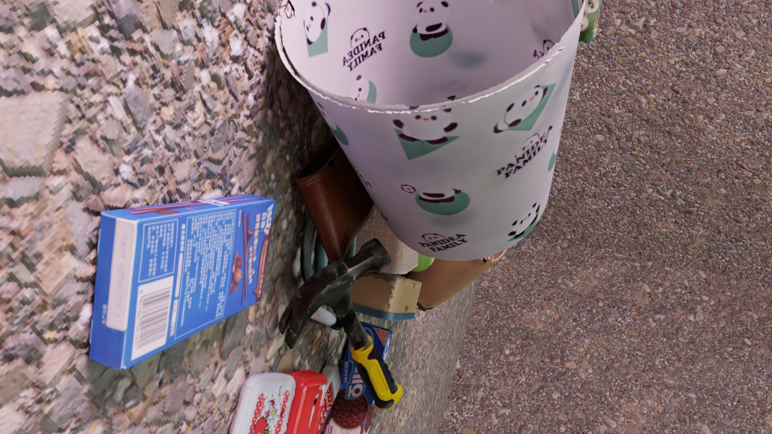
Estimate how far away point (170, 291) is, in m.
0.355
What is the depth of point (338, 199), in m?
0.553
